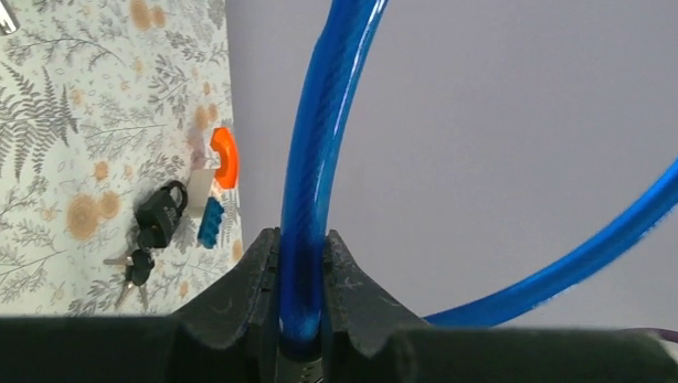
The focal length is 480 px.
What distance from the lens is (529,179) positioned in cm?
74.4

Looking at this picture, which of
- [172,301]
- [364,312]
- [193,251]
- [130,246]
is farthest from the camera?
[193,251]

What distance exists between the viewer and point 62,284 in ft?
1.421

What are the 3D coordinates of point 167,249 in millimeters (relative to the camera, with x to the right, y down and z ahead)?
(-224, 76, 606)

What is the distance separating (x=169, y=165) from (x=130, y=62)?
141 millimetres

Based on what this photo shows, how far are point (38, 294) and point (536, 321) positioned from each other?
2.238 feet

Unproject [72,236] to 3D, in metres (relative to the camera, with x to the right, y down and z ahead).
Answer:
(-0.261, 0.044, 0.447)

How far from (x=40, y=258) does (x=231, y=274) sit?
39.7cm

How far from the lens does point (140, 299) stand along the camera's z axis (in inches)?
21.59

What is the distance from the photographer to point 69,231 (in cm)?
44.3

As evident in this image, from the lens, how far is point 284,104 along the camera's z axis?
0.820 meters

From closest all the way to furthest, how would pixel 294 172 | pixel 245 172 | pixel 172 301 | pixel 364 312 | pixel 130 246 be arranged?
pixel 364 312 < pixel 294 172 < pixel 130 246 < pixel 172 301 < pixel 245 172

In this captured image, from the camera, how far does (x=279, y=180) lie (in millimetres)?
833

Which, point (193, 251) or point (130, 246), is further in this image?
point (193, 251)

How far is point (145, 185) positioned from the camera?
564 millimetres

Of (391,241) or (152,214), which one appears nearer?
(152,214)

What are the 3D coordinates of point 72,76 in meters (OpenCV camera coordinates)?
(-0.267, -0.115, 0.451)

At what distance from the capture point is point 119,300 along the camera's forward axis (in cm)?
51.1

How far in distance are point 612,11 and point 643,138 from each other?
186 mm

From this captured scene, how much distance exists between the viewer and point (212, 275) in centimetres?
71.8

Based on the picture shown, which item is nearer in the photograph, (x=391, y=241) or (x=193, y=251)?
(x=193, y=251)

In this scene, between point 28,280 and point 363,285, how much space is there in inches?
16.17

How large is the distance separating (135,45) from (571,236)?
0.667 metres
